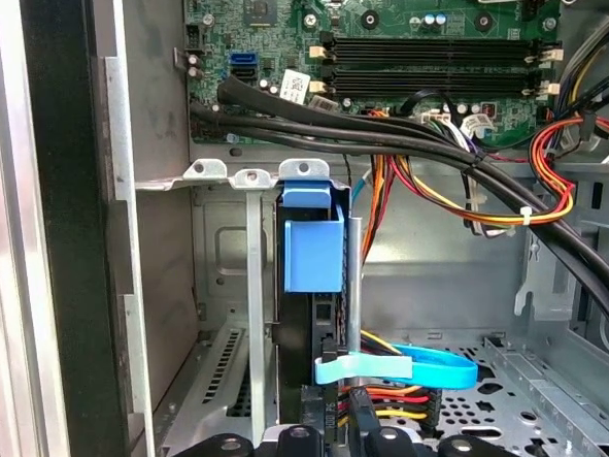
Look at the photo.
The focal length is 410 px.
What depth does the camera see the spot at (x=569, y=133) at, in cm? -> 26.5 centimetres
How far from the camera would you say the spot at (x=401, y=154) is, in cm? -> 21.8 centimetres
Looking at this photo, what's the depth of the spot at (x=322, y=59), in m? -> 0.262 metres
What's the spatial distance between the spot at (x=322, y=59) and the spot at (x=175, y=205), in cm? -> 13.3 centimetres
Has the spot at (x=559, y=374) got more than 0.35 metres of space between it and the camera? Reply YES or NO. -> NO
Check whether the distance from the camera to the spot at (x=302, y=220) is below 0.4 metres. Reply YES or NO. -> YES
